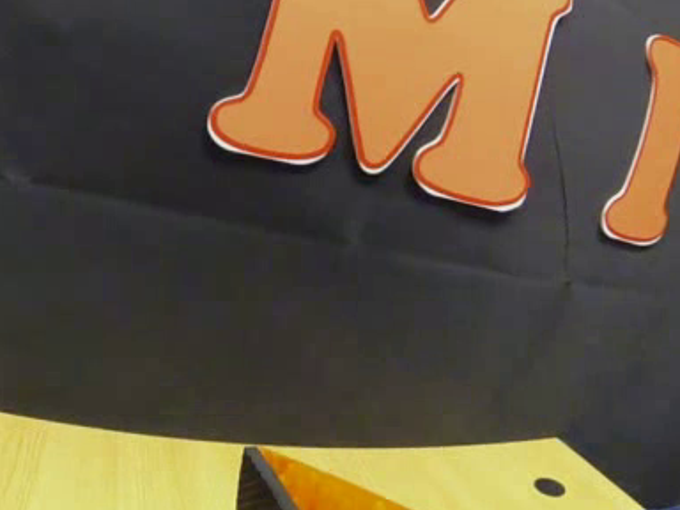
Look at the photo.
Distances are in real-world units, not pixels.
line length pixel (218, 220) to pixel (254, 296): 10.9 cm.
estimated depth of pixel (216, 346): 62.7 cm.
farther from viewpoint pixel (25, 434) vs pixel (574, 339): Pixel (574, 339).
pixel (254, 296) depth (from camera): 61.1 cm.
